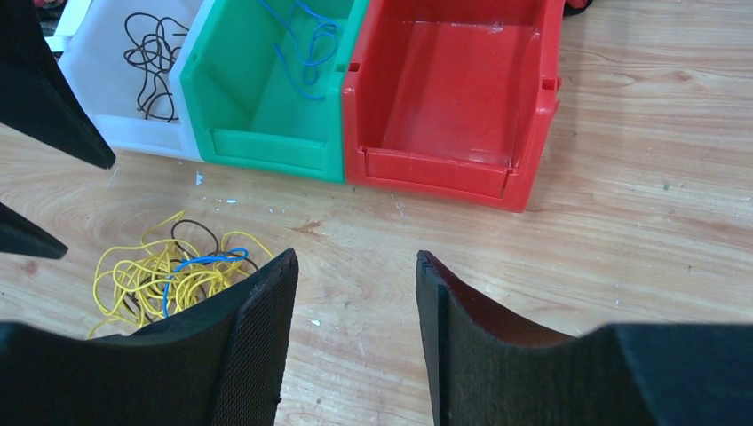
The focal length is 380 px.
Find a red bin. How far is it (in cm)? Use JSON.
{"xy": [450, 88], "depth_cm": 30.5}
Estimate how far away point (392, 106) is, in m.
0.308
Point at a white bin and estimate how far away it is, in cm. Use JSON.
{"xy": [106, 82], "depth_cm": 32.6}
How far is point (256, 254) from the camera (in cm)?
29.7
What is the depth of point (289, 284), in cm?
12.8
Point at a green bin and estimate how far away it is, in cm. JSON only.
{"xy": [233, 123], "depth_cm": 31.1}
